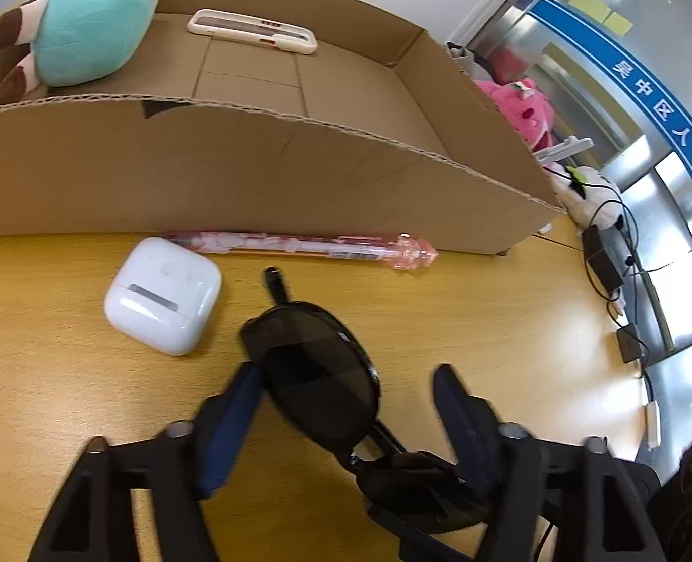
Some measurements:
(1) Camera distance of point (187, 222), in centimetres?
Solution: About 12.5 centimetres from the camera.
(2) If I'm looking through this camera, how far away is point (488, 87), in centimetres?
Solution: Point (488, 87) sits about 47.6 centimetres away.
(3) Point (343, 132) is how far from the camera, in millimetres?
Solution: The depth is 93 millimetres.
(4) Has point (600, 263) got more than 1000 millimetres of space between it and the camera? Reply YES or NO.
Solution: NO
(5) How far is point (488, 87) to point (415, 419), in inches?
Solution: Around 24.1 inches, point to point.
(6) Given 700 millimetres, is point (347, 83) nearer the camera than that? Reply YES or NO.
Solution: YES
